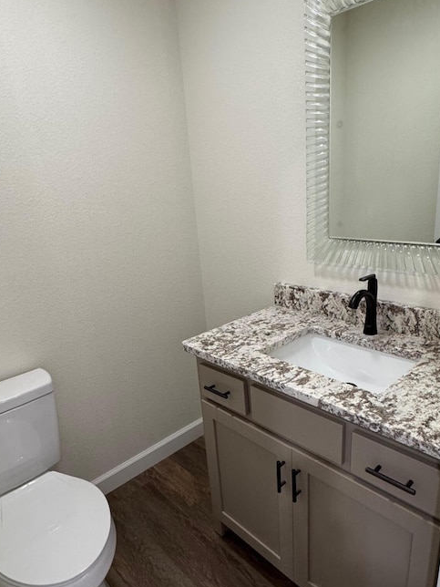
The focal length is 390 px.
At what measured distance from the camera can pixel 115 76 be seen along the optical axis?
1.67 m

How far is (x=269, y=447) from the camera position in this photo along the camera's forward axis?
1218 millimetres

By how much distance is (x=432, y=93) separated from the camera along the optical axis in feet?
3.77

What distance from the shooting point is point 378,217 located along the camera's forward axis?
4.42 ft

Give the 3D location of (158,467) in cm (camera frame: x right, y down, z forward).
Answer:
(-34, 95, 208)

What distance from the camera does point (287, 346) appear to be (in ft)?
4.60

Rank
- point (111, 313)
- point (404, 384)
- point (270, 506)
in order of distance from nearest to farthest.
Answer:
point (404, 384) < point (270, 506) < point (111, 313)

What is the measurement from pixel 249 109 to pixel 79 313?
1.12 metres

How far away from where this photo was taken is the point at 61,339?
168cm

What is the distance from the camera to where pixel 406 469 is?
0.87 meters

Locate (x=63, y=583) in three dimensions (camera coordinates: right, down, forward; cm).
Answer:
(-44, 83, 108)

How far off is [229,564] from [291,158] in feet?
5.37

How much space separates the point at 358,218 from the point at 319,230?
0.54 feet

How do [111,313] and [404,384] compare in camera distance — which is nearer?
[404,384]

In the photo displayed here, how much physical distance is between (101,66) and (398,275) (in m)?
1.43

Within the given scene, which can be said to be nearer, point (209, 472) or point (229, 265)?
point (209, 472)

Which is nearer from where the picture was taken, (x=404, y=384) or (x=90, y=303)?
(x=404, y=384)

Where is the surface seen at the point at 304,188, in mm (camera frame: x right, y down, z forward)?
(335, -411, 1526)

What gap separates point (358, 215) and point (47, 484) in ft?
5.02

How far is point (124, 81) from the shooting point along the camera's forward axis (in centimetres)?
170

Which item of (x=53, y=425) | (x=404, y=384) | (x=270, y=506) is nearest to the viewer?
(x=404, y=384)

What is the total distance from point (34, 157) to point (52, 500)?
1.26m

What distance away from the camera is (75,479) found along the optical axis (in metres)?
1.46
